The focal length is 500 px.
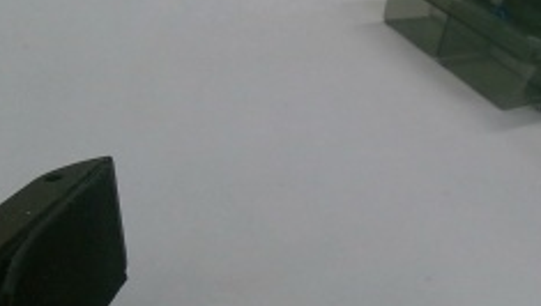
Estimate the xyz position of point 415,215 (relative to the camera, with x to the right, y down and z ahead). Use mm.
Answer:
(61, 26, 205)

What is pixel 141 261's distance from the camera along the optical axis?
0.578ft

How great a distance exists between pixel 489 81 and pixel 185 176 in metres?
0.186

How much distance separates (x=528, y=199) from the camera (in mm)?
220

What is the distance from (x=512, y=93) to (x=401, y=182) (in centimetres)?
10.4

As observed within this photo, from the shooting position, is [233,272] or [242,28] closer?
[233,272]

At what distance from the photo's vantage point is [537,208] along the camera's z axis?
0.707ft

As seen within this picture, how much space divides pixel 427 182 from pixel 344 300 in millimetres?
80

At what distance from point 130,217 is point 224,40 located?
6.18 inches

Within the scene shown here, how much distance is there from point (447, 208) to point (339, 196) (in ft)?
0.156

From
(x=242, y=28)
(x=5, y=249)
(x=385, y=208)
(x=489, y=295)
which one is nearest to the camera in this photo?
(x=5, y=249)

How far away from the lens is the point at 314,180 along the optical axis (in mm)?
218

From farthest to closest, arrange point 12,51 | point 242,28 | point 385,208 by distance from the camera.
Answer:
point 242,28
point 12,51
point 385,208

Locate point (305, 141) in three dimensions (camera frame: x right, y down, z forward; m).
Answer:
(0.017, -0.005, 0.240)

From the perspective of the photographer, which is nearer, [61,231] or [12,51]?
[61,231]

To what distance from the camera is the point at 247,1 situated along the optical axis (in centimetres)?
36.9

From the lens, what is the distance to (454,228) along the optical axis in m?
0.201

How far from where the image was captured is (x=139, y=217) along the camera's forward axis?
193 mm

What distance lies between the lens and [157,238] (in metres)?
0.185

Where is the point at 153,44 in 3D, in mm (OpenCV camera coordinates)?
(-68, -63, 302)

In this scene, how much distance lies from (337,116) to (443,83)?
0.083 meters

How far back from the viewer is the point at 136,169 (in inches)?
8.44

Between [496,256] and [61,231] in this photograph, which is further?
[496,256]
